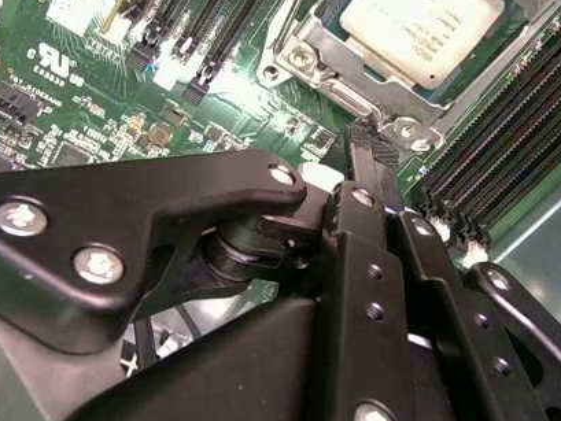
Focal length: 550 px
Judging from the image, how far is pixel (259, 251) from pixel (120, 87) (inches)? 4.4 inches.
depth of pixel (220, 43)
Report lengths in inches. 7.3 inches.
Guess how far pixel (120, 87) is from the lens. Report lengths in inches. 7.8 inches.
